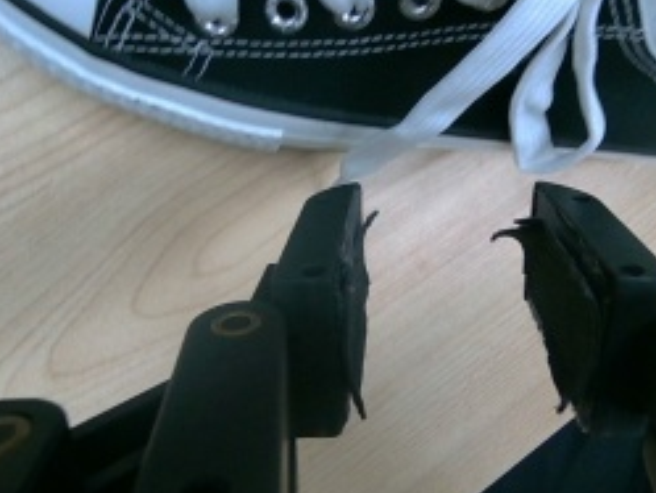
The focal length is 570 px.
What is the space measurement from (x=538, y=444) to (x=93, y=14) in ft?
0.681

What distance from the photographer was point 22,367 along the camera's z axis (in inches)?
7.11

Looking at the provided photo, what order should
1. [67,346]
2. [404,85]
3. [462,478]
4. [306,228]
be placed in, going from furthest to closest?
[462,478], [67,346], [404,85], [306,228]

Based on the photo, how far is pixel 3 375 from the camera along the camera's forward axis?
18.0 centimetres

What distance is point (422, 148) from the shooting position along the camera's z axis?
0.619 feet

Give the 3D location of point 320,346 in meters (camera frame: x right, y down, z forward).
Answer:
(-0.001, 0.014, 0.084)

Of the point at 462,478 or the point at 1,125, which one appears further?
the point at 462,478

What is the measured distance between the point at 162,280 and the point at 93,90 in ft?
0.190

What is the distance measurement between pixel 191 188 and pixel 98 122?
0.031m

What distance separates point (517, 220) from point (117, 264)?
0.131m

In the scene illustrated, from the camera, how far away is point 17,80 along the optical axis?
0.169 m

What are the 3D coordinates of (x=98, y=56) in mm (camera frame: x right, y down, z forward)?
(-60, -51, 160)

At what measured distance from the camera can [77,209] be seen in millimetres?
177

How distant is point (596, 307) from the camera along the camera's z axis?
0.078 m

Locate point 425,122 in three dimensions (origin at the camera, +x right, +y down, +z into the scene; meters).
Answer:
(0.026, -0.033, 0.149)

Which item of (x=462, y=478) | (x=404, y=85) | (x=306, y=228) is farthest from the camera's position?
(x=462, y=478)

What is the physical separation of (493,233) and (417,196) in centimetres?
3.1

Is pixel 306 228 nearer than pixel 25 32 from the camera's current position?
Yes

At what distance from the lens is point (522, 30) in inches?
4.93

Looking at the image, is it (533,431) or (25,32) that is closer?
(25,32)

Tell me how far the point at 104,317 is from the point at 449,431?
122 mm

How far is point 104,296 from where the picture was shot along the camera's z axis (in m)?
0.181

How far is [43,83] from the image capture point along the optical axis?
0.170 meters
